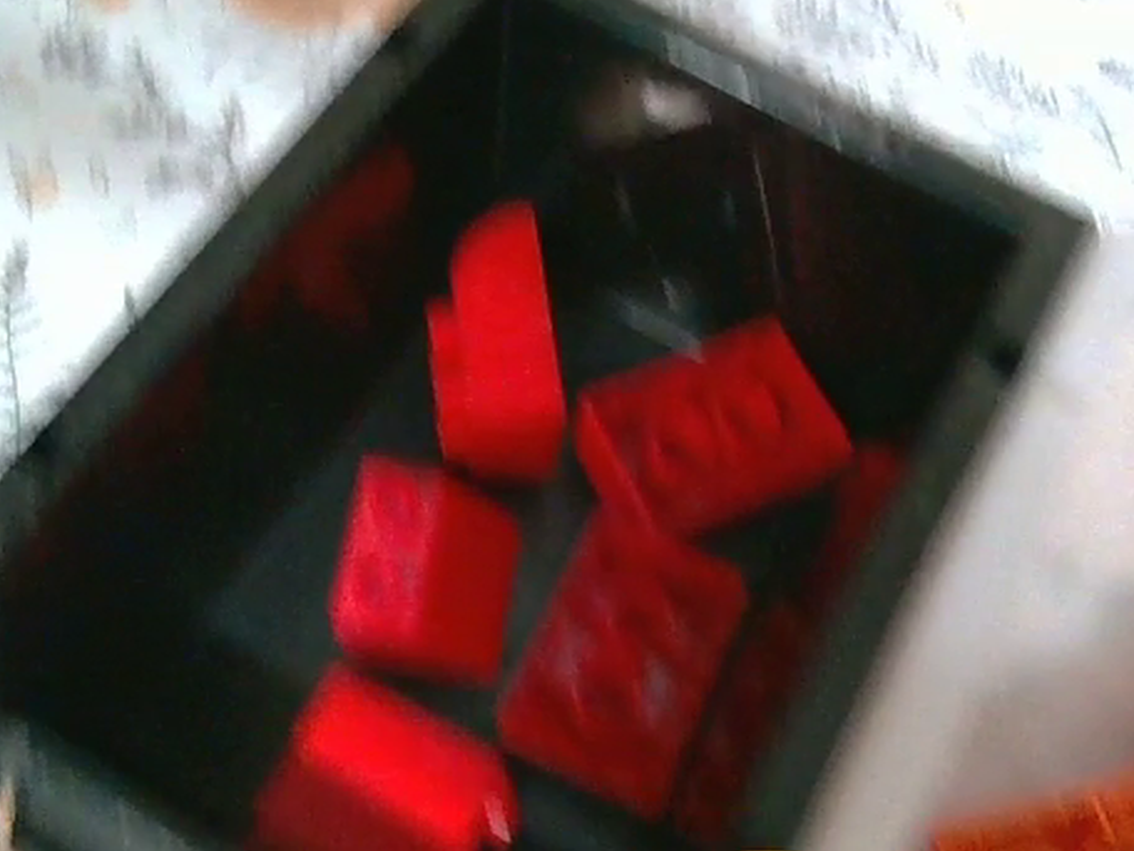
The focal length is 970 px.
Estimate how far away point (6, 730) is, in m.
0.152
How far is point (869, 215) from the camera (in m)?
0.171
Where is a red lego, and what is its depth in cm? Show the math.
Location: (421, 593)
Endpoints: (408, 669), (447, 479)
Size in the image = √((447 - 408)² + (669 - 479)²) = 194 px
Actual size ≈ 3.7 cm
Depth = focal length · actual size / size in the image = 970 · 3.7 / 194 = 18.5 cm
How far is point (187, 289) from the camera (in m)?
0.146
